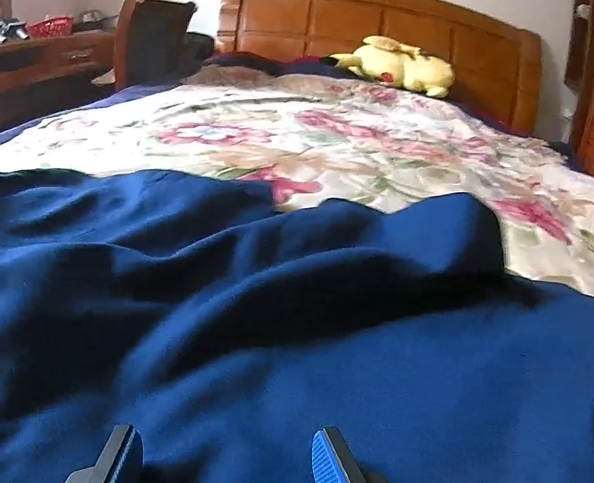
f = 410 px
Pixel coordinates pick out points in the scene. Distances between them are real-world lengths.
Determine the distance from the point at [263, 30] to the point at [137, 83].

Approximately 2.2 ft.

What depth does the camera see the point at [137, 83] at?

Approximately 4.5 ft.

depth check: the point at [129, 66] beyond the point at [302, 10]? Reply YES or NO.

NO.

